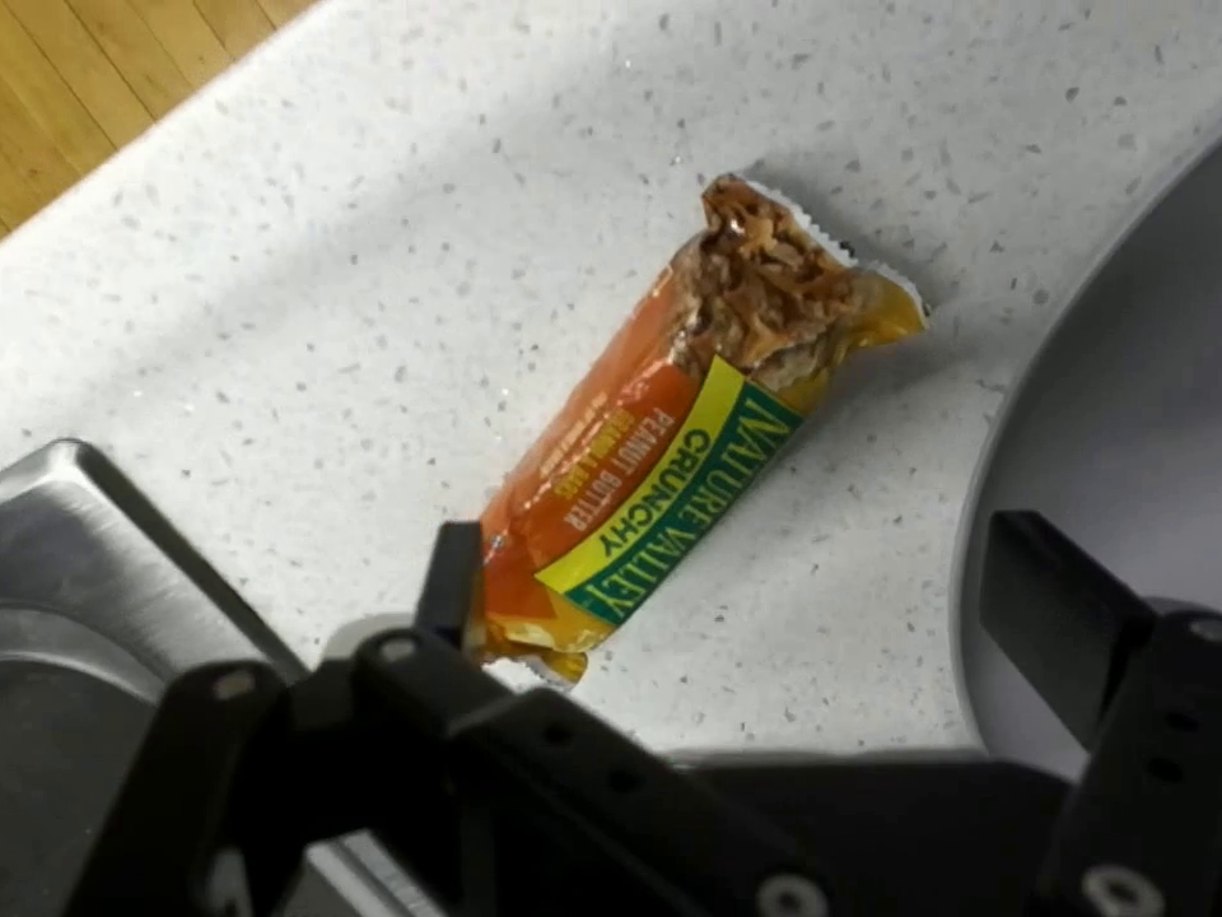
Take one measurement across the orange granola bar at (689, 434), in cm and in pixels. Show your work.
Physical span ≈ 12.0 cm
Edge pixels: (530, 659), (829, 238)
Span in the image = √((829 - 530)² + (659 - 238)²) = 516 px
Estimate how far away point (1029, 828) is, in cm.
8.6
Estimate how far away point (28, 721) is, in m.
0.277
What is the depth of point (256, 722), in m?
0.100
